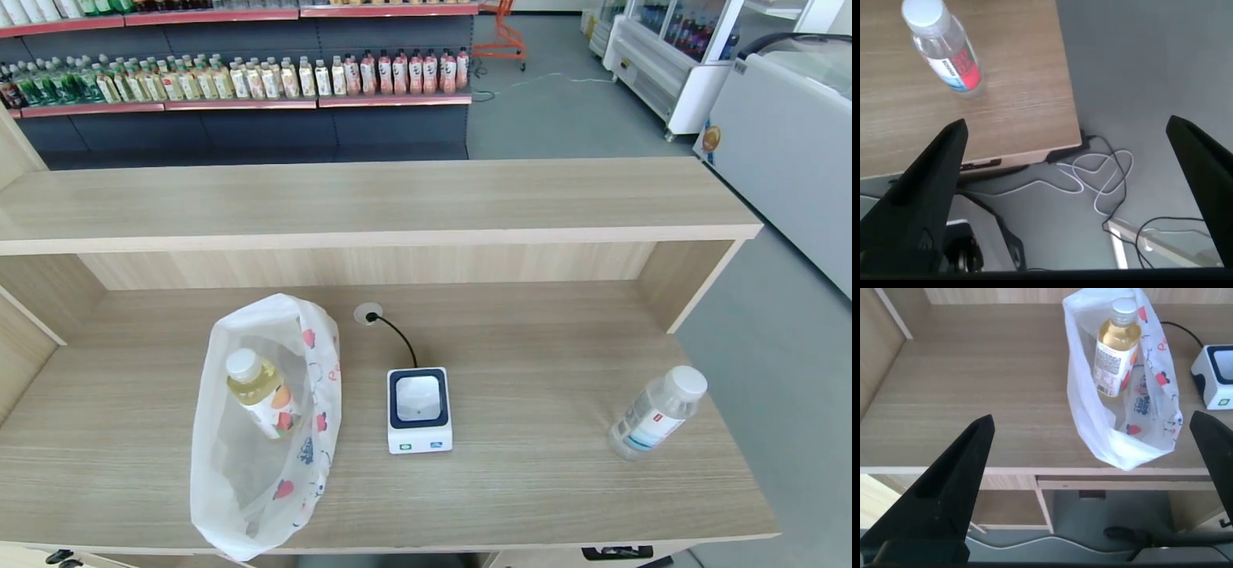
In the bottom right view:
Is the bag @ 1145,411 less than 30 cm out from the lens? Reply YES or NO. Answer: NO
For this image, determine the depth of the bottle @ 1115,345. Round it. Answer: Somewhere near 0.39 m.
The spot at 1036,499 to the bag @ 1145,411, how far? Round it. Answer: It's about 0.66 m.
